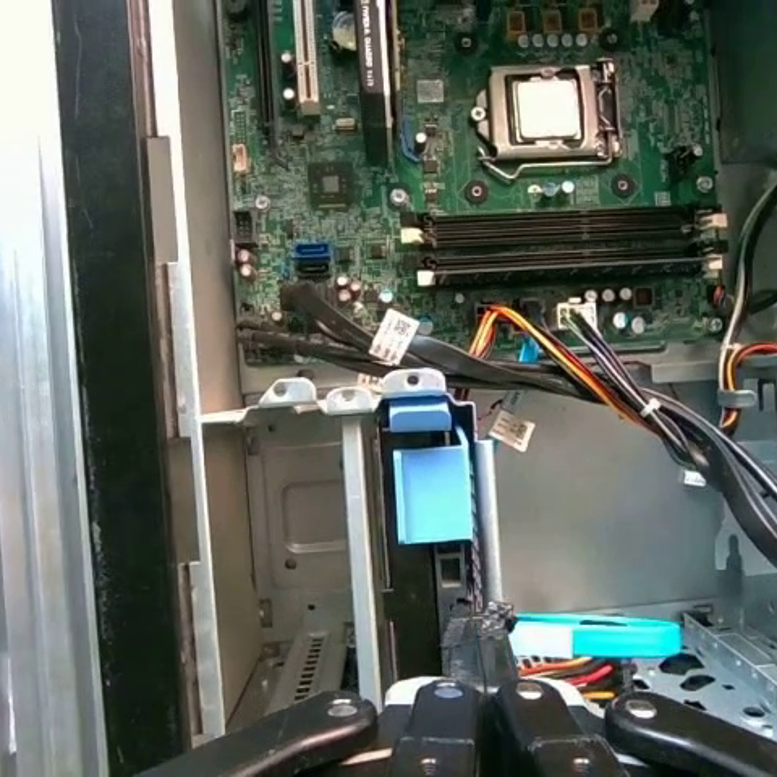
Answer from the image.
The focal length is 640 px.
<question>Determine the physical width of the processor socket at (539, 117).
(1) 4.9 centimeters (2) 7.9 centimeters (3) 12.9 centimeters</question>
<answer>1</answer>
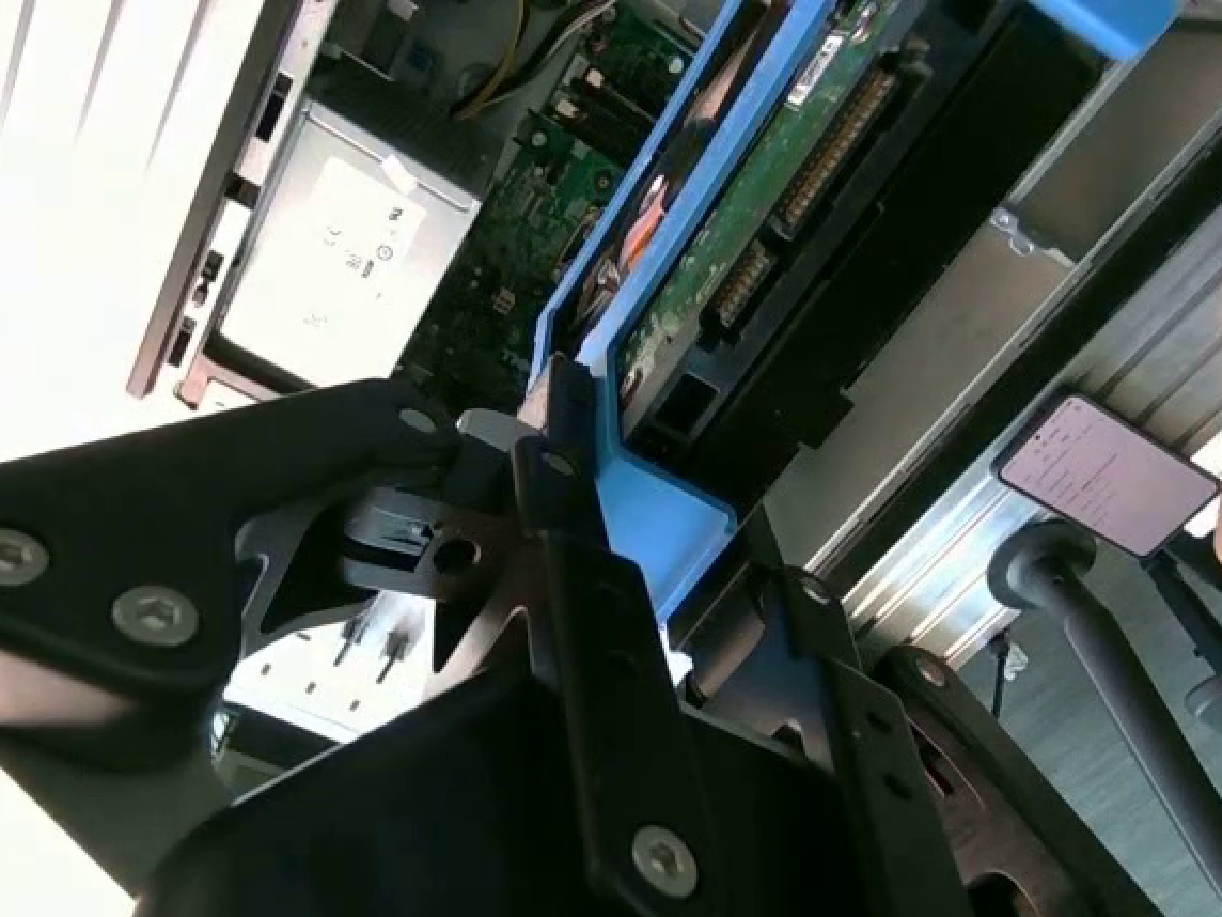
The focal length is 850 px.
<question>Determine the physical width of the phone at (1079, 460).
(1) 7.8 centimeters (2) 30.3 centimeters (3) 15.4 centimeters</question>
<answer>1</answer>
